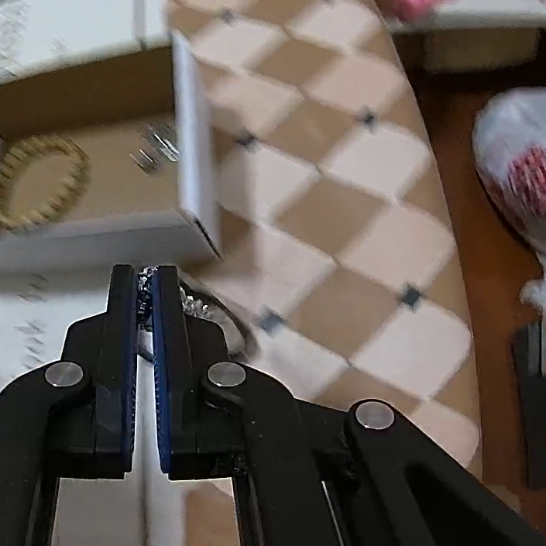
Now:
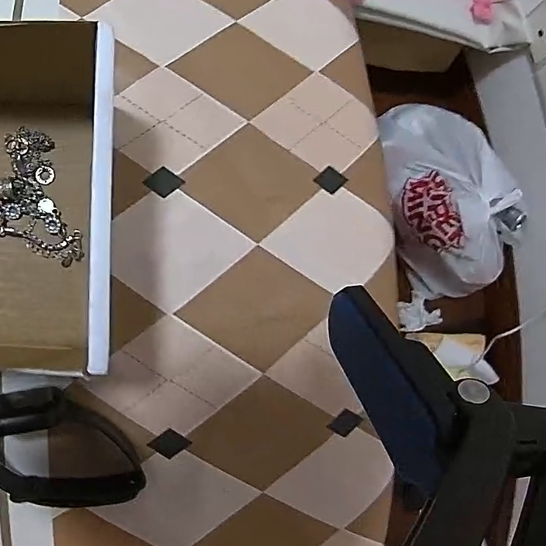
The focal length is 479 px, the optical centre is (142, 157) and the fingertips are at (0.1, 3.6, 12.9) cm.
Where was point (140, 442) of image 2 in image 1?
[249, 322]
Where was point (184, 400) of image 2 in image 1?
[280, 287]
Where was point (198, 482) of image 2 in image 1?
[297, 352]
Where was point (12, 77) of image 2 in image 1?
[136, 90]
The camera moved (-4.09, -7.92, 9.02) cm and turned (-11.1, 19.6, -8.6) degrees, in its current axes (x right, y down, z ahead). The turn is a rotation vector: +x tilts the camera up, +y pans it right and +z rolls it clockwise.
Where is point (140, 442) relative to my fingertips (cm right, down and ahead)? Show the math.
In image 1: (249, 322)
Lens distortion: too large to triangulate
Estimated depth ≈ 18.1 cm
Right of the camera ≈ -0.1 cm
Down from the camera ≈ 12.4 cm
From the fingertips = (right, down, depth) - fingertips = (-0.1, 12.4, 18.1) - (0.1, 3.6, 12.9) = (-0.2, 8.8, 5.2) cm
Between the fingers? no
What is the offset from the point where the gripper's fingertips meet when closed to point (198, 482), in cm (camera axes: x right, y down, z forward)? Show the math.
In image 1: (297, 352)
Lens distortion: too large to triangulate
Estimated depth ≈ 17.6 cm
Right of the camera ≈ 2.5 cm
Down from the camera ≈ 14.4 cm
From the fingertips = (right, down, depth) - fingertips = (2.5, 14.4, 17.6) - (0.1, 3.6, 12.9) = (2.4, 10.8, 4.7) cm
Between the fingers? no
